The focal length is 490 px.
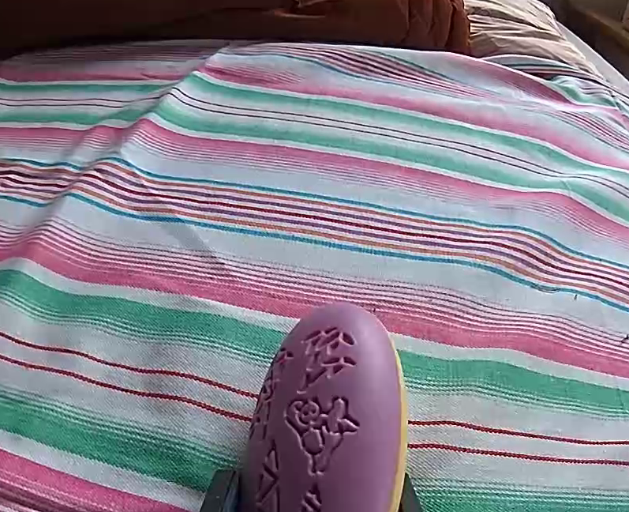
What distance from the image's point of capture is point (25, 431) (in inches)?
4.57

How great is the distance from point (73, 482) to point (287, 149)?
0.18 m

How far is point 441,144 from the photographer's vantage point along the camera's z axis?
0.26m

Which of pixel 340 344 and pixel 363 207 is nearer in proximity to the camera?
pixel 340 344

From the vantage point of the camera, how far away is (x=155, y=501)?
0.349 ft

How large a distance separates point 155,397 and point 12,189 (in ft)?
0.48

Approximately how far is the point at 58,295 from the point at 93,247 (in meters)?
0.03

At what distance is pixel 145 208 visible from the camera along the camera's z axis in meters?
0.20

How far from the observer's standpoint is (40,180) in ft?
0.69

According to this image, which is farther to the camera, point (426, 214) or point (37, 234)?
point (426, 214)

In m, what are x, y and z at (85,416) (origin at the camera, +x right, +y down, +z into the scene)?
(-0.066, 0.043, 0.123)

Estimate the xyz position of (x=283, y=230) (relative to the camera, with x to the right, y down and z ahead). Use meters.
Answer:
(-0.012, -0.010, 0.194)

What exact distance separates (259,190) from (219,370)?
0.313 feet

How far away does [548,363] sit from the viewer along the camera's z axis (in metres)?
0.15

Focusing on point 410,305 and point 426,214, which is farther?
point 426,214

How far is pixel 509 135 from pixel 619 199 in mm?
78

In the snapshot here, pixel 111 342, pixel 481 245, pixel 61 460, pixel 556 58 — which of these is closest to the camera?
pixel 61 460

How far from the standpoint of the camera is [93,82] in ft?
0.99

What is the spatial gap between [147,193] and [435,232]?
0.12 m

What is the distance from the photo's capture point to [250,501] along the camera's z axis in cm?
9.6

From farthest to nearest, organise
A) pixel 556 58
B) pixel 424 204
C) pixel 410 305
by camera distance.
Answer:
pixel 556 58, pixel 424 204, pixel 410 305

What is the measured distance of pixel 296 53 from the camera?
32.7cm

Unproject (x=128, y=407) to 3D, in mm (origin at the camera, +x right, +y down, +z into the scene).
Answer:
(-54, 41, 127)
